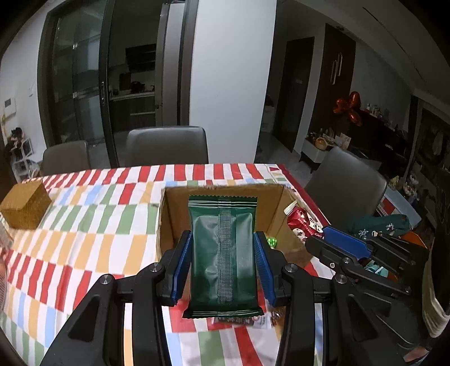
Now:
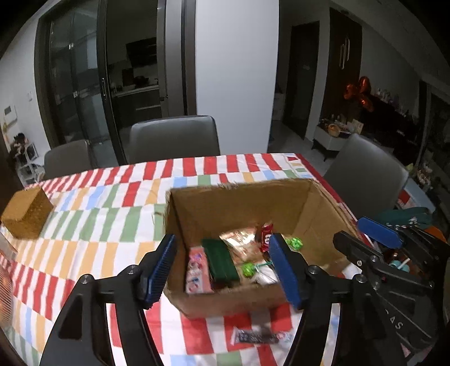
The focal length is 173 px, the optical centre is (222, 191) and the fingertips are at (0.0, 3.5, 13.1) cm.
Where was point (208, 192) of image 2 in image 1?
[196, 192]
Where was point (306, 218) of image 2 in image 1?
[279, 219]
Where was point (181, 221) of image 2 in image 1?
[172, 216]
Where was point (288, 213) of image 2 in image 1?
[263, 213]
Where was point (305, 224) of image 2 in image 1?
[278, 225]
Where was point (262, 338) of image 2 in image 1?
[238, 318]
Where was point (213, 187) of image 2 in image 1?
[200, 188]
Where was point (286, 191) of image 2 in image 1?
[261, 194]
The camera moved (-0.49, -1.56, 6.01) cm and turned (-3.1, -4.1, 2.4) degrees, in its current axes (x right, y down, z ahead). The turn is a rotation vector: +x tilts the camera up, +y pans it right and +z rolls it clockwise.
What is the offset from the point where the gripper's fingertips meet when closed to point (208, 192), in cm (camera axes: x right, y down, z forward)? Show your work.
Same point in image 1: (196, 192)
Lens distortion: too large to triangulate
Estimated depth ≈ 23.6 cm
Right of the camera = (x - centre x) * depth / focal length = (208 - 222) * 23.6 / 173 = -1.9 cm
Down from the camera = (y - centre y) * depth / focal length = (192 - 191) * 23.6 / 173 = 0.1 cm
Offset = (right, down, depth) - fingertips = (-1.9, 0.1, 23.6) - (0.0, 3.5, 13.1) = (-1.9, -3.4, 10.5) cm
Is that point where the fingertips would close? no
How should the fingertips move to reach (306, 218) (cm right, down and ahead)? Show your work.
Same point in image 1: (279, 219)
Lens distortion: too large to triangulate
Estimated depth ≈ 28.8 cm
Right of the camera ≈ 15.2 cm
Down from the camera ≈ 4.8 cm
Offset = (right, down, depth) - fingertips = (15.2, 4.8, 28.8) - (0.0, 3.5, 13.1) = (15.2, 1.3, 15.7) cm
Is that point where the fingertips would close? no
